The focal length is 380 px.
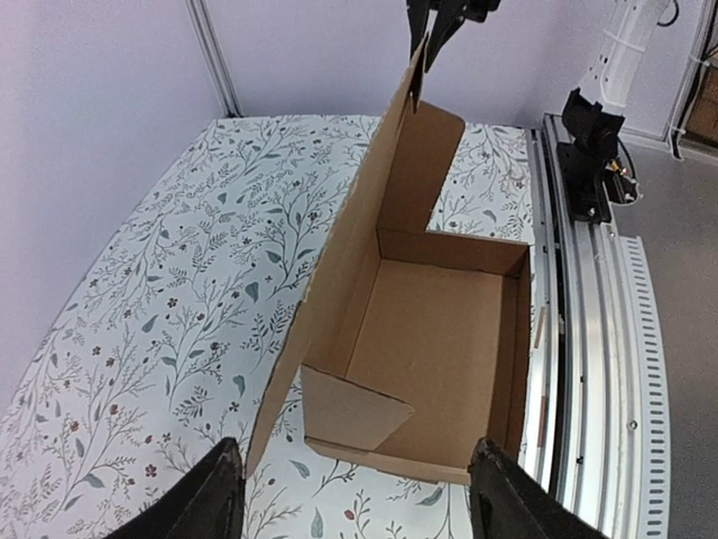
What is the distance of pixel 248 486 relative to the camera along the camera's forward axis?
1.091ft

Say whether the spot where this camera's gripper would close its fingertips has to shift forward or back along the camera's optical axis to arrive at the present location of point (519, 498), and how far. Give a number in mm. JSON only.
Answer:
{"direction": "back", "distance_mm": 30}

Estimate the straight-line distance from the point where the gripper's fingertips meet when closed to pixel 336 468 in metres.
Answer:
0.288

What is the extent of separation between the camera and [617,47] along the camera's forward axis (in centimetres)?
35.4

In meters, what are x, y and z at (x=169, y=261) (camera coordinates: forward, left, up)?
(0.552, 0.291, 0.003)

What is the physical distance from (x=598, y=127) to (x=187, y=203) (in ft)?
2.210

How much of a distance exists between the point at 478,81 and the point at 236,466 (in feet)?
2.563

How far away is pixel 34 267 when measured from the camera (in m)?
0.461

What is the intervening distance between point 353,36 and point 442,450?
73.3cm

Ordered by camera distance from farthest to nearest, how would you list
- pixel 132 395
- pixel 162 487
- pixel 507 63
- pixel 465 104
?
pixel 465 104, pixel 507 63, pixel 132 395, pixel 162 487

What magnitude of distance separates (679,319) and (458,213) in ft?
1.143

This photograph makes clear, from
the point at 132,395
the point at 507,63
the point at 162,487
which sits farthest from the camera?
the point at 507,63

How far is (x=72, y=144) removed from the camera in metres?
0.496

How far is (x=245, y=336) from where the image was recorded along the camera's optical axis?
45.0 cm

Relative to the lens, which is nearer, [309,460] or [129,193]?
[309,460]

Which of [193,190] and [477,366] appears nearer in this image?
[477,366]

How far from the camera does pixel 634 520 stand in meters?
0.246

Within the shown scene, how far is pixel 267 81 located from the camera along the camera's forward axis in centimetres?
81.2

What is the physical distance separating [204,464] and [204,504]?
0.011 m

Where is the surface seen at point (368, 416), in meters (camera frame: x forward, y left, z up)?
(0.223, -0.008, -0.094)

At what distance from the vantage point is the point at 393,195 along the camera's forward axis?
40.7 cm

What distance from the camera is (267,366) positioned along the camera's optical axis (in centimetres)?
42.0

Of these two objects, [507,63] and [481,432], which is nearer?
[481,432]

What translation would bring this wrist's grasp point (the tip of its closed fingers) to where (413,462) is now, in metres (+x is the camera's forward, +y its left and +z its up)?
(0.190, -0.047, -0.110)

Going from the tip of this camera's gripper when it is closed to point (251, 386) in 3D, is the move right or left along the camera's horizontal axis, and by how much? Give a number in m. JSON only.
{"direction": "left", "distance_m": 0.118}

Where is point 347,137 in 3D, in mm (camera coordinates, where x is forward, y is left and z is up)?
(698, 16, 237)

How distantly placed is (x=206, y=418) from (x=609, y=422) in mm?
439
